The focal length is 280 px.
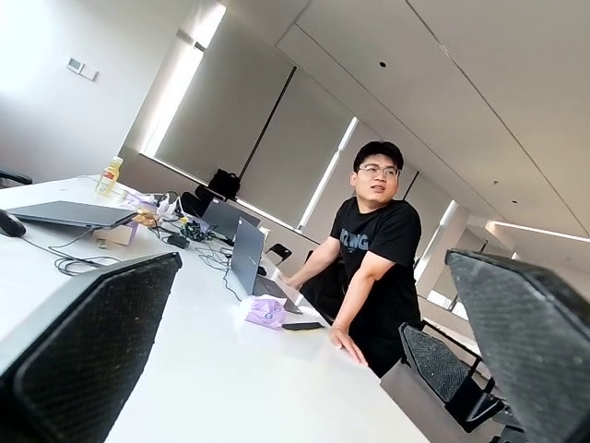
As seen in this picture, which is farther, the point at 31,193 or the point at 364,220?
the point at 364,220

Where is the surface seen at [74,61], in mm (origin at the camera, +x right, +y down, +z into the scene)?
(-1458, -1127, 1751)

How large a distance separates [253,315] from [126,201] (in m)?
0.923

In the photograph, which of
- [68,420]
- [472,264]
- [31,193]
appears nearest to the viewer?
[68,420]

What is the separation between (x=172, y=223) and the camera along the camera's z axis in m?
1.367

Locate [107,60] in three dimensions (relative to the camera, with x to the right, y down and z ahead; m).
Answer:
(-1.286, -1.168, 1.815)

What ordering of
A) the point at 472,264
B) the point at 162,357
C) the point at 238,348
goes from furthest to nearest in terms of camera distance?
the point at 238,348 → the point at 162,357 → the point at 472,264

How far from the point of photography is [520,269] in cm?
6.6

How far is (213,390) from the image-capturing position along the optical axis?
46.3 centimetres

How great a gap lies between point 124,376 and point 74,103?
2.430 m

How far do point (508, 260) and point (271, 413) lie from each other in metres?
0.520

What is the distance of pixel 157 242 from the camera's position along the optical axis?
104.1cm

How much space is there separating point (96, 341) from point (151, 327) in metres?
0.024

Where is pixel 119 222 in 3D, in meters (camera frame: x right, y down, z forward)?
(-0.525, -0.049, 0.793)

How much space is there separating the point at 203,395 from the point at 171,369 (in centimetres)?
6.8

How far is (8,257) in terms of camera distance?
19.91 inches

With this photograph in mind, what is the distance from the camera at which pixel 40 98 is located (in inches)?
68.02

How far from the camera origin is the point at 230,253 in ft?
4.702

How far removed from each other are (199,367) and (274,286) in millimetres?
779

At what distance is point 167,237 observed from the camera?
45.16 inches

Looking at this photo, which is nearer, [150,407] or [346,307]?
[150,407]

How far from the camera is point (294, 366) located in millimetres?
688

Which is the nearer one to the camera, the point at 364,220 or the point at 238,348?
the point at 238,348
